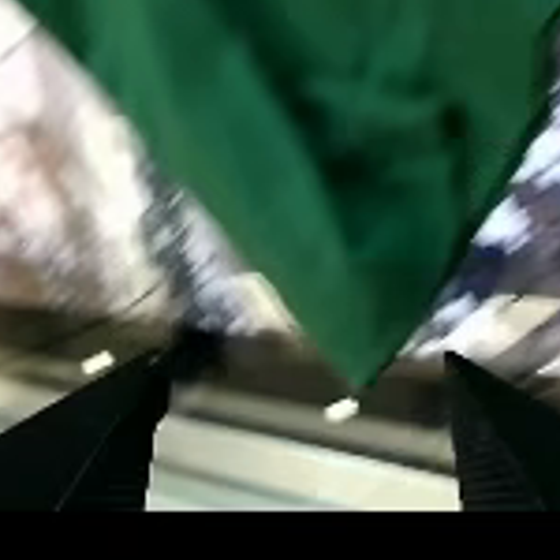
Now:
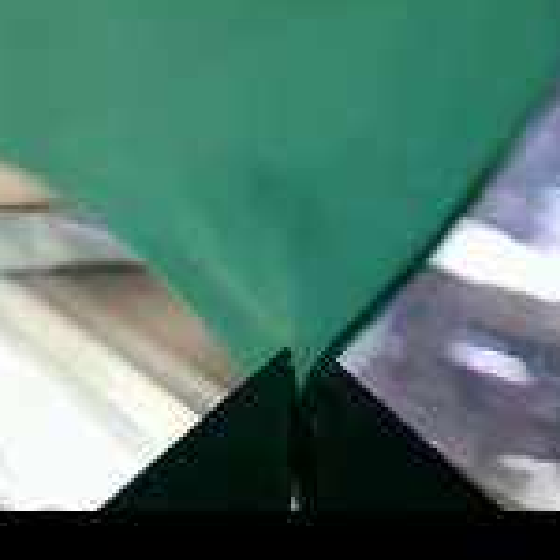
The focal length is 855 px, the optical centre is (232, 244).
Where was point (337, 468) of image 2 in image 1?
on the gripper
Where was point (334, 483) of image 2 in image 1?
on the gripper
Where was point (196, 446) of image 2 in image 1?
on the gripper
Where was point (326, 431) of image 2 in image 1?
on the gripper
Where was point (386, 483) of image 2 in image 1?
on the gripper
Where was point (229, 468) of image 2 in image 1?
on the gripper
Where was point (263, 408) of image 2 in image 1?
on the gripper
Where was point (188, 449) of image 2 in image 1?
on the gripper
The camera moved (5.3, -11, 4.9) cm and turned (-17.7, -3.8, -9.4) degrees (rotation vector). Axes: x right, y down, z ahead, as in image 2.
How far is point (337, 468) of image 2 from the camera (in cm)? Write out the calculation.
Same point in image 1: it moves with the camera, so can't triangulate
Depth by eye ≈ 12.1 cm
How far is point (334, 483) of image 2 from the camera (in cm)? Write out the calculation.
Same point in image 1: it moves with the camera, so can't triangulate
Depth by eye ≈ 12.1 cm
